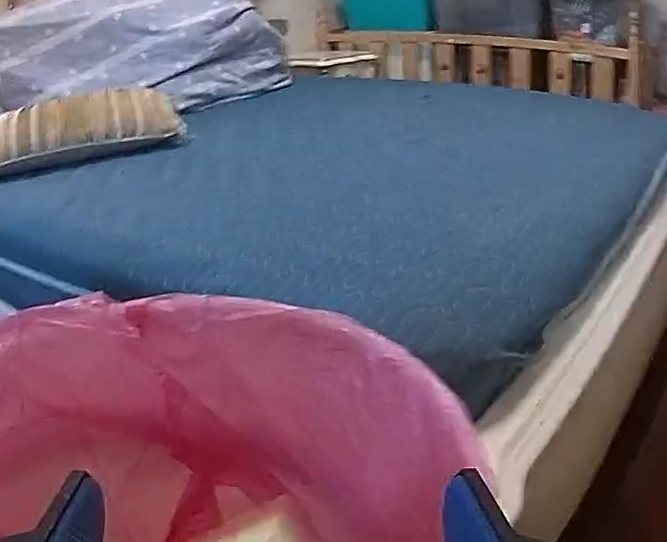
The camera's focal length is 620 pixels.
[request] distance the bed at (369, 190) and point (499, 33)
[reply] 217.2 centimetres
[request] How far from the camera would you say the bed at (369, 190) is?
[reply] 93.6 centimetres
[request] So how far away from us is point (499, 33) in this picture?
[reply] 270.8 centimetres
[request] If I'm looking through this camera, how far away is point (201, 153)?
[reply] 121.8 centimetres
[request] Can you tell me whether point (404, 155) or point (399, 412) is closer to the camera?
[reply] point (399, 412)
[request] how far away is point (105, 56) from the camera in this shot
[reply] 161.2 centimetres
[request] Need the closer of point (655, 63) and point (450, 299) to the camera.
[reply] point (450, 299)
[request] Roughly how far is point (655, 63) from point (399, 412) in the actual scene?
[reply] 321.4 centimetres
